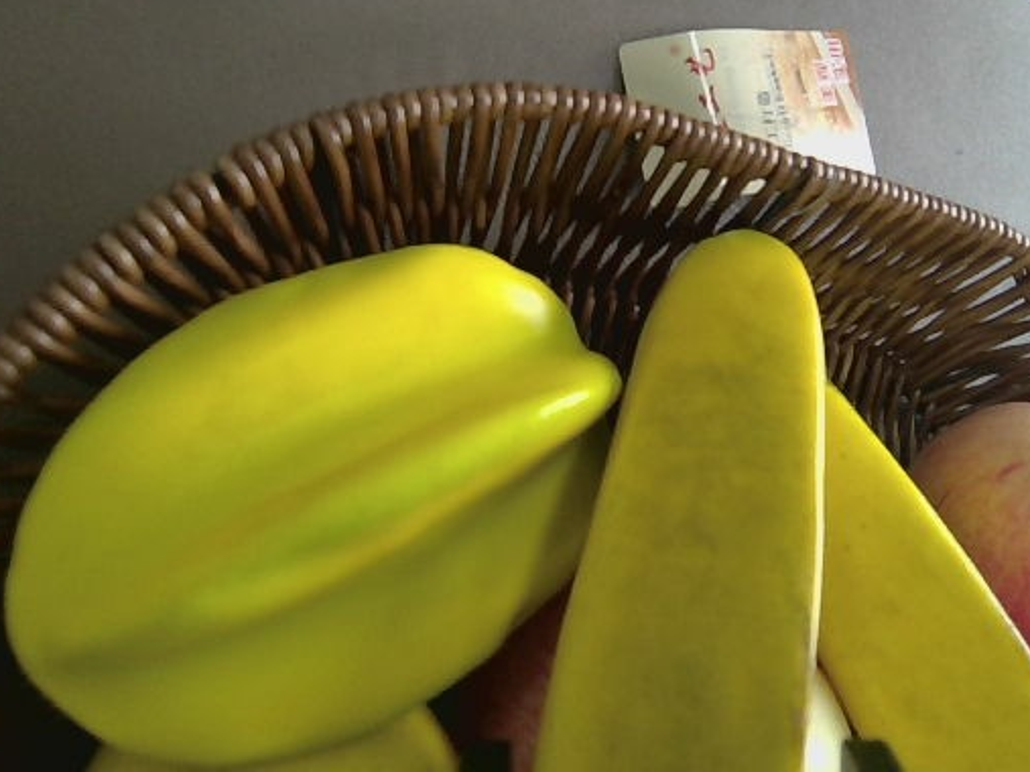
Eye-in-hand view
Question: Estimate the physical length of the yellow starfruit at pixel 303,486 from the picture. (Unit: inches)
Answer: 3.9 in.

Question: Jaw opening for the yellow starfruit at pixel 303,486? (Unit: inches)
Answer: 2.7 in.

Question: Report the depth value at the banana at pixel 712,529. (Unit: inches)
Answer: 5.4 in.

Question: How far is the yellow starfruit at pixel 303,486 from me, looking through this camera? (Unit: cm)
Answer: 13.1 cm.

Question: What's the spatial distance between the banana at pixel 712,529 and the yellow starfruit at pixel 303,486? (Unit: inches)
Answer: 2.3 in.

